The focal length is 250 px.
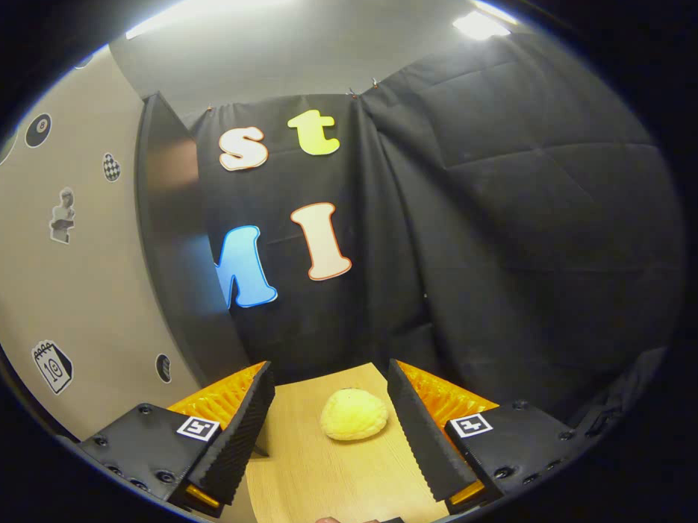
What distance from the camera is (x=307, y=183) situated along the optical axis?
0.882 meters

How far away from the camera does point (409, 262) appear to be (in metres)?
0.889

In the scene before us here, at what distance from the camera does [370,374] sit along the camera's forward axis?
29.31 inches

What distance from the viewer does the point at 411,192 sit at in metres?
0.835

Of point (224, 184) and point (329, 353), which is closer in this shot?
point (224, 184)

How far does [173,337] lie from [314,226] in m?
0.684

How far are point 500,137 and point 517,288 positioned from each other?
0.505 metres

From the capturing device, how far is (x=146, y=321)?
0.224 meters

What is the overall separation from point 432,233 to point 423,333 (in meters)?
0.447

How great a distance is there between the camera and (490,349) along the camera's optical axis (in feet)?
2.070

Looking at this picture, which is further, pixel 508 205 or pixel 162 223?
pixel 508 205

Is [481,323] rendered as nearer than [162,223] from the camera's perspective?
No

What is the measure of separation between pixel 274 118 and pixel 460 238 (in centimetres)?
93.2

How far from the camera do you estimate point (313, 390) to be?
0.705 meters

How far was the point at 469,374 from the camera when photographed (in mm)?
680

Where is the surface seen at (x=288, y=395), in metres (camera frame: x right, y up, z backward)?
(-0.201, -0.529, -0.695)

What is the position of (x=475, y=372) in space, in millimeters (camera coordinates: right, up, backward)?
(446, -426, -662)

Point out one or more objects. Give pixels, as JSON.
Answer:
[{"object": "pale cabinet door", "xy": [73, 292]}]
